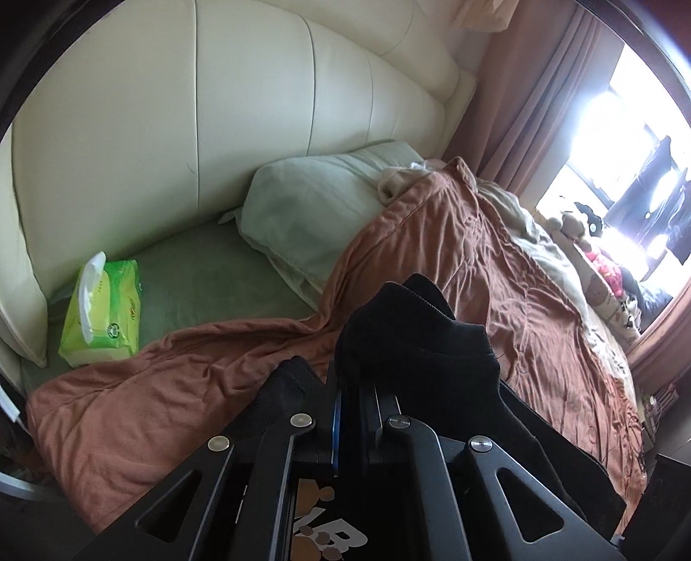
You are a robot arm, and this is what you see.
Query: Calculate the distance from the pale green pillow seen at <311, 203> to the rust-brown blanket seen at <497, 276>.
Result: 51.9 cm
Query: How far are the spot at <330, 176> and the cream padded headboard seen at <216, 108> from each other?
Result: 19.9 cm
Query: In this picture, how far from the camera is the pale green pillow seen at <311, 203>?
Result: 34.8 cm
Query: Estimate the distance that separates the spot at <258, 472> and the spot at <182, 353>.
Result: 25.3 cm
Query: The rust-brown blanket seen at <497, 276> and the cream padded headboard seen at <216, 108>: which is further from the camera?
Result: the rust-brown blanket
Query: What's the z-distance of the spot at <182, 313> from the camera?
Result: 29.7 cm
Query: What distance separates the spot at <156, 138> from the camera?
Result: 19.3 cm
